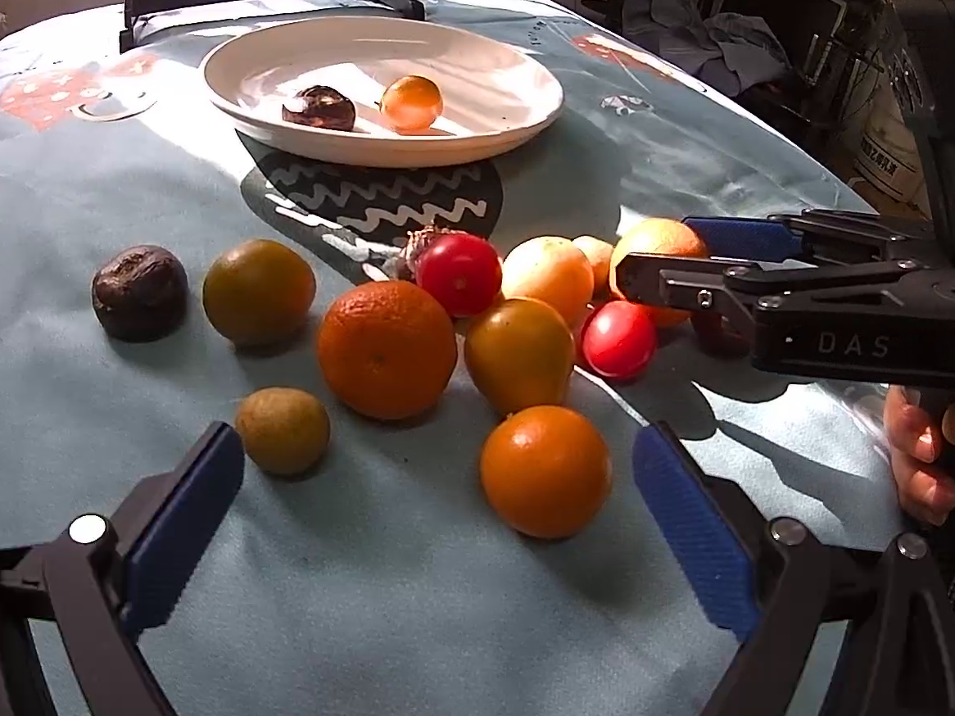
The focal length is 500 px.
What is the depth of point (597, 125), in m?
0.373
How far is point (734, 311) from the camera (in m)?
0.131
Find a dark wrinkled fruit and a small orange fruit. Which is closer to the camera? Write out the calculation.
Dark wrinkled fruit: pixel (138, 291), depth ≈ 16.6 cm
Small orange fruit: pixel (548, 269), depth ≈ 19.2 cm
Comparison: 16.6 < 19.2
Closer: dark wrinkled fruit
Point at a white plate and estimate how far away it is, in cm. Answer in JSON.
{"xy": [502, 98], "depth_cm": 37.3}
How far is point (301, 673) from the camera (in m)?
0.098
